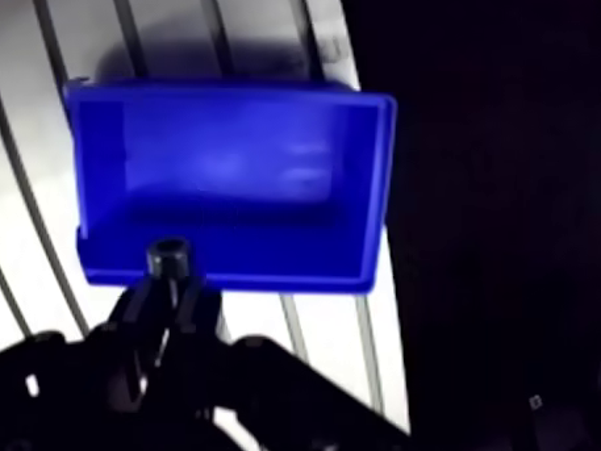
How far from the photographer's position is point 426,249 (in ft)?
4.42

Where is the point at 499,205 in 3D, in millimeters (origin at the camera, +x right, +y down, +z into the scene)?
(559, -58, 1342)

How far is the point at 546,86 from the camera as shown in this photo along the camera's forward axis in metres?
1.24

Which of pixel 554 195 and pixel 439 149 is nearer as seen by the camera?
pixel 439 149

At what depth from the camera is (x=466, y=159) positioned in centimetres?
127.9

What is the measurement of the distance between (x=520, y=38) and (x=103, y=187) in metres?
1.24

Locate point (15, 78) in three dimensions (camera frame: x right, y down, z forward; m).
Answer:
(-0.177, -0.095, 0.270)

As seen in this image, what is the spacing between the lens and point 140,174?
0.30 m

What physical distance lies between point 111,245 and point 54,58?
0.12 metres

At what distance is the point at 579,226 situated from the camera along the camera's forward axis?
4.622ft

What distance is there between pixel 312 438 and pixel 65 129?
265 mm

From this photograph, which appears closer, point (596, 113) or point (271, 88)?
point (271, 88)

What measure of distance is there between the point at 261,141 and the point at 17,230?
0.18m

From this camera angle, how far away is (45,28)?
0.27 m

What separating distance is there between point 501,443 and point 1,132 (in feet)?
4.14

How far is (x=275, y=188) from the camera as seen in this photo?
314 mm

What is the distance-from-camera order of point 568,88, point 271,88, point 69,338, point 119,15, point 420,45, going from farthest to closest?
point 568,88
point 420,45
point 69,338
point 119,15
point 271,88

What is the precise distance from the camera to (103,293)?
0.33 m

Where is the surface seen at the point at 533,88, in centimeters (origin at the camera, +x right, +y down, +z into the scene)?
(64.0, -37.5, 123.9)

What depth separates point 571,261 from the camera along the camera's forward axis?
1.45 metres

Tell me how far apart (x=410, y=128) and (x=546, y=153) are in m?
0.44

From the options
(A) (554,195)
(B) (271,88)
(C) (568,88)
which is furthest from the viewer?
(A) (554,195)

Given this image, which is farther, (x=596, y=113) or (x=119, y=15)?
(x=596, y=113)
